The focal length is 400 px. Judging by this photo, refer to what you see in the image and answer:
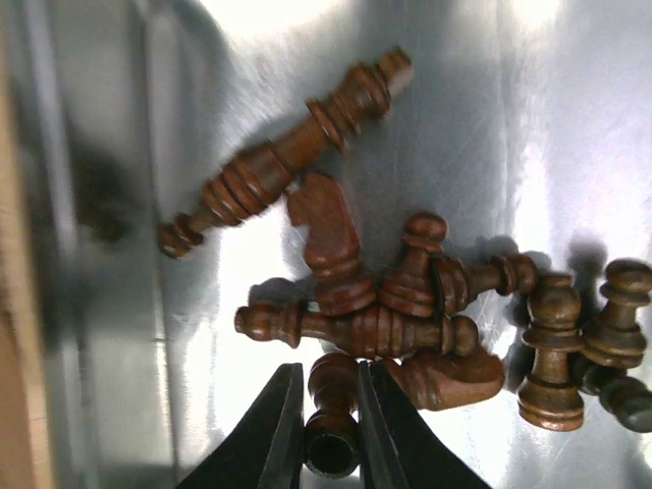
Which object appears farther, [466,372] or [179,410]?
[179,410]

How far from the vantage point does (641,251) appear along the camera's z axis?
110 mm

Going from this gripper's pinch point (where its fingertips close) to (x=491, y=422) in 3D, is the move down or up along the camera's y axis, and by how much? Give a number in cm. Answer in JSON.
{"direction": "down", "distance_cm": 2.2}

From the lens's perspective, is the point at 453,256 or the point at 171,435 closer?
the point at 453,256

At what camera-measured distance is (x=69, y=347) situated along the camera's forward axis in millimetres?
85

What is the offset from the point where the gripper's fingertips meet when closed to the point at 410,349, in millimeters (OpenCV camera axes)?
(22, -6, 13)

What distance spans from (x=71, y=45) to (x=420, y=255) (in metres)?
0.09

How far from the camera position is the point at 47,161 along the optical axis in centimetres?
7.5

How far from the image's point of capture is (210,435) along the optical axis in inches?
5.31

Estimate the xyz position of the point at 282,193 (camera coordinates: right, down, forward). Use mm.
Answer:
(-11, -14, 108)

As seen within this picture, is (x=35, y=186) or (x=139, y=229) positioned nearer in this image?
(x=35, y=186)

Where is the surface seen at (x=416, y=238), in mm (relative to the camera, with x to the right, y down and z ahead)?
(25, -1, 107)

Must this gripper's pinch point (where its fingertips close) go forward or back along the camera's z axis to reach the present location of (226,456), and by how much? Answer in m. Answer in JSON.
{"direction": "back", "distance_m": 0.041}

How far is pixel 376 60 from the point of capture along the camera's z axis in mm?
107

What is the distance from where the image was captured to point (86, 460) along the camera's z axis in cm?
9.1

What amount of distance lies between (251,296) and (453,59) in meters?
0.09

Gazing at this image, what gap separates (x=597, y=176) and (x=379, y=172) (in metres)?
0.06

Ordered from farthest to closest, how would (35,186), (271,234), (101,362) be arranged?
1. (271,234)
2. (101,362)
3. (35,186)

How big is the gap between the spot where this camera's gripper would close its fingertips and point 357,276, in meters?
0.03

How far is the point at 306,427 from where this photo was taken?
86 mm

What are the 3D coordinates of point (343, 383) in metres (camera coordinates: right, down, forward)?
(0.005, 0.036, 0.102)

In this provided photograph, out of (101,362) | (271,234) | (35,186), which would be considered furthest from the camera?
(271,234)

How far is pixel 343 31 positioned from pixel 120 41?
0.06 meters

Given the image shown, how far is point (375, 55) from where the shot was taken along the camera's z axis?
107 mm

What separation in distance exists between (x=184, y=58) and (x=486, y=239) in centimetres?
10.0

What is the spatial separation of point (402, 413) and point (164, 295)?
0.292 feet

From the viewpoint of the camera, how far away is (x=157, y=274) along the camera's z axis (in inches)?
4.91
